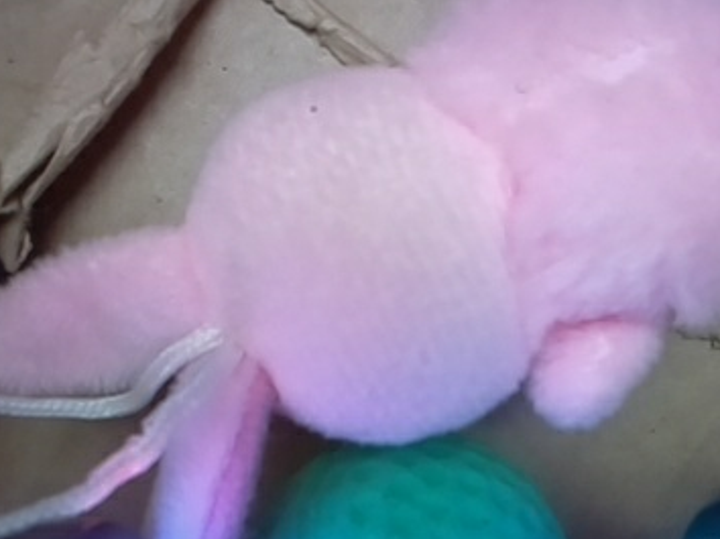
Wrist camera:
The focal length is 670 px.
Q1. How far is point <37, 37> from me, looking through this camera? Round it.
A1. About 4 inches.

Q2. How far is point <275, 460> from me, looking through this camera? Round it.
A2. About 3 inches.

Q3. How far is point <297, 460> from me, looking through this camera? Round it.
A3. About 3 inches.

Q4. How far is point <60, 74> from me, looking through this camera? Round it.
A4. About 3 inches.

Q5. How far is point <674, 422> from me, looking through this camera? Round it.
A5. About 4 inches.

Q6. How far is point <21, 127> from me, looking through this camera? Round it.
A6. About 4 inches.

